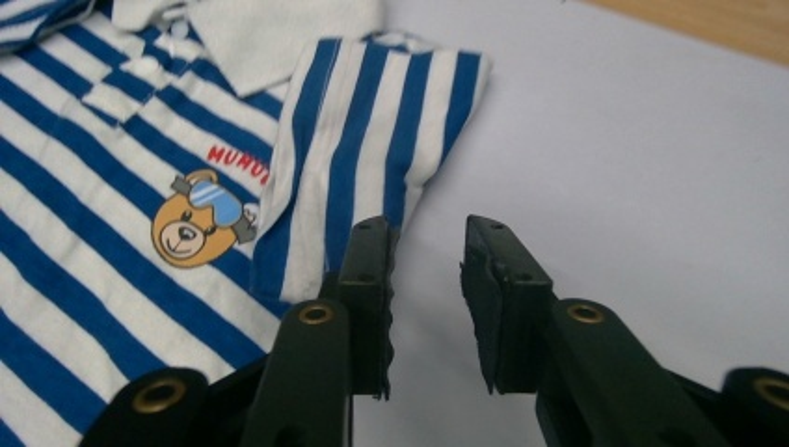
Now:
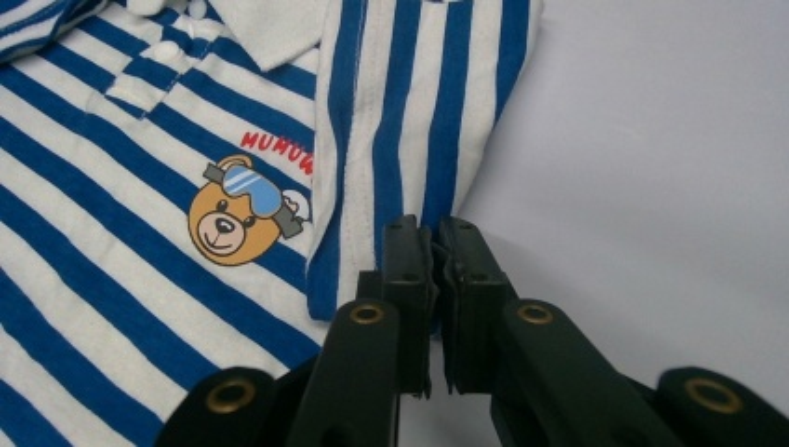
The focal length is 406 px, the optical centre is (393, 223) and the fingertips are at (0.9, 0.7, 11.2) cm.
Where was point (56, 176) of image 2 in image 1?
[24, 174]
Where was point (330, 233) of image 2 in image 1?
[278, 231]
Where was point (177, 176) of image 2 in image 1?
[146, 185]
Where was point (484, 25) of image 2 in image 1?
[439, 77]
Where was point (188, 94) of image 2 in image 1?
[164, 108]
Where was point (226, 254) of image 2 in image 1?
[184, 258]
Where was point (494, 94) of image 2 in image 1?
[441, 140]
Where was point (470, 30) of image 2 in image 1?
[427, 80]
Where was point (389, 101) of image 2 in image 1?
[350, 127]
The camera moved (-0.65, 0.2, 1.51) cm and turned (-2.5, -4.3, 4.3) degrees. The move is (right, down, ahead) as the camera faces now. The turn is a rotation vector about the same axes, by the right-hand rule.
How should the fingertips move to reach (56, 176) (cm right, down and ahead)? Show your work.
In image 1: (24, 174)
Lens distortion: small
Without the rotation = (24, 174) rotated by (2.5, 4.3, -4.3) degrees = (72, 185)
Parallax in x = 72 - 56 = 16 px
Pixels from centre = 72 - 393 = -321 px
Depth = (focal length · move right - pixels from centre · move ahead) / parallax = (406 · (-0.65) - (-321) · 1.51) / 16 = (-263.9 - (-484.71)) / 16 = 220.81 / 16 = 13.8 cm
Right of the camera = (x - centre x) · depth / focal length = (56 - 393) · 13.8 / 406 = -11.5 cm
Down from the camera = (y - centre y) · depth / focal length = (176 - 223) · 13.8 / 406 = -1.6 cm
From the fingertips = (right, down, depth) - fingertips = (-11.5, -1.6, 13.8) - (0.9, 0.7, 11.2) = (-12.4, -2.3, 2.6) cm
Between the fingers? no
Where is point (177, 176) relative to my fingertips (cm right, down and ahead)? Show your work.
In image 1: (146, 185)
Lens distortion: small
Without the rotation = (146, 185) rotated by (2.5, 4.3, -4.3) degrees = (182, 186)
Parallax in y = 186 - 176 = 10 px
Pixels from centre = 186 - 223 = -37 px
Depth = (focal length · move down - pixels from centre · move ahead) / parallax = (406 · 0.2 - (-37) · 1.51) / 10 = (81.2 - (-55.87)) / 10 = 137.07 / 10 = 13.7 cm
Right of the camera = (x - centre x) · depth / focal length = (177 - 393) · 13.7 / 406 = -7.3 cm
Down from the camera = (y - centre y) · depth / focal length = (176 - 223) · 13.7 / 406 = -1.6 cm
From the fingertips = (right, down, depth) - fingertips = (-7.3, -1.6, 13.7) - (0.9, 0.7, 11.2) = (-8.2, -2.3, 2.5) cm
Between the fingers? no
